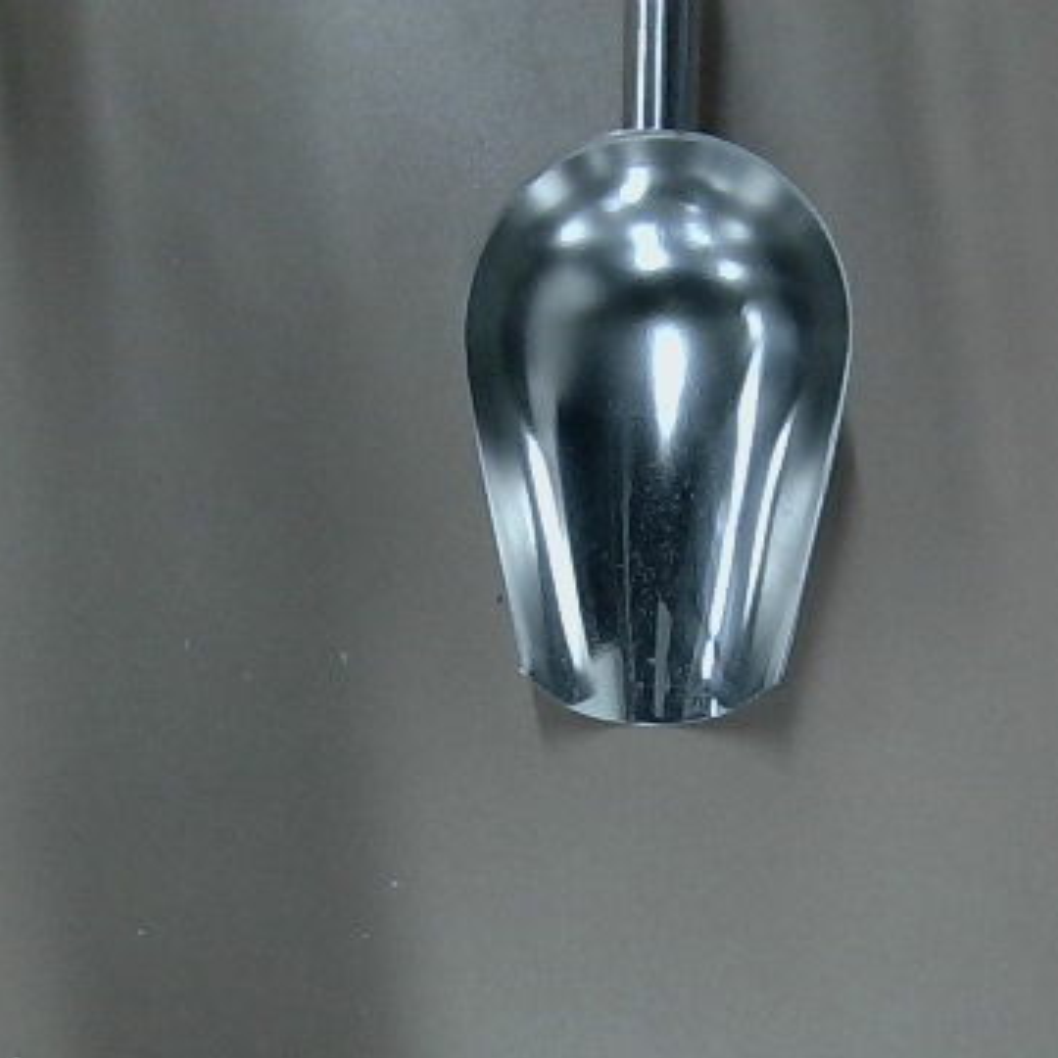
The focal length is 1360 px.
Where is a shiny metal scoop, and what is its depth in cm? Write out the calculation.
Location: (662, 286)
Edges: (468, 361), (847, 361)
Span in the image = 847 - 468 = 379 px
Actual span ≈ 9.4 cm
Depth = focal length × actual span / span in the image = 1360 × 9.4 / 379 = 33.7 cm
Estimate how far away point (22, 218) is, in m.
0.375
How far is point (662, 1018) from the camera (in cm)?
37.0
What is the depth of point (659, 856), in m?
0.371
